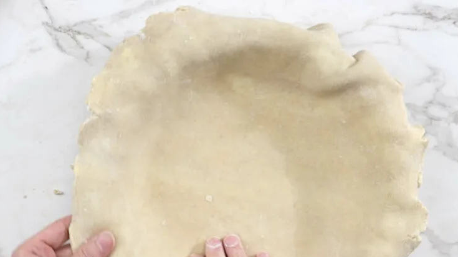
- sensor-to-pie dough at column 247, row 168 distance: 66 cm.
